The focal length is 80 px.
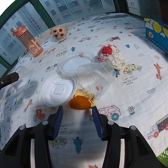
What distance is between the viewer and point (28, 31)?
26.8 cm

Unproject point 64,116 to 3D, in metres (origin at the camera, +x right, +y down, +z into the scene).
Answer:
(-0.038, 0.065, 0.147)

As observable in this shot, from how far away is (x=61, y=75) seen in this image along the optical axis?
0.683 feet

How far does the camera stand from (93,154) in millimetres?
89

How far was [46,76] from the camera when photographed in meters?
0.234

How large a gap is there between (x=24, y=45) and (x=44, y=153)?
47.7 centimetres

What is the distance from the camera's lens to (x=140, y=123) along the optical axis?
0.094 m

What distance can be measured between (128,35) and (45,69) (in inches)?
13.53

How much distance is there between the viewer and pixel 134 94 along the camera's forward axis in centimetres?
12.6

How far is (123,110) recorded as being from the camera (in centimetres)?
11.8

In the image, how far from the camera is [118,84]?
14.8 cm

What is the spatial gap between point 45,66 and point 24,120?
0.208 meters

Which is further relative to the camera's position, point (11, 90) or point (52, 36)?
point (52, 36)

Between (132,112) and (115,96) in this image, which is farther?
(115,96)

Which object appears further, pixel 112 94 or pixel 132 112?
pixel 112 94

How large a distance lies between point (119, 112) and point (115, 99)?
0.082 ft

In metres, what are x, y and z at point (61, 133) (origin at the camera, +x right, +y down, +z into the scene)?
(-0.041, 0.095, 0.127)

